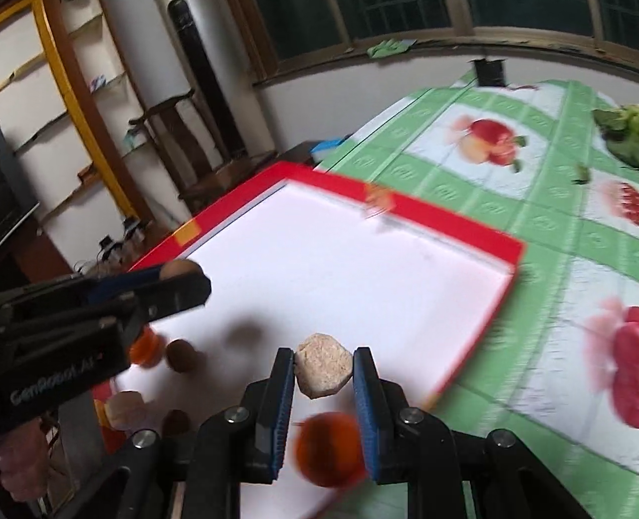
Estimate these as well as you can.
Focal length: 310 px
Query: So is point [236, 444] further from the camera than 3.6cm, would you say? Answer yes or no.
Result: Yes
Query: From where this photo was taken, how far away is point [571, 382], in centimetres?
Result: 10.7cm
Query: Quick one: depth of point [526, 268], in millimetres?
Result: 174mm
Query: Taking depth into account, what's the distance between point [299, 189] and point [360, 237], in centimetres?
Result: 11.0cm
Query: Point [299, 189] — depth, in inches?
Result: 12.3in
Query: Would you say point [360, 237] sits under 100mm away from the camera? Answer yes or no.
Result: No
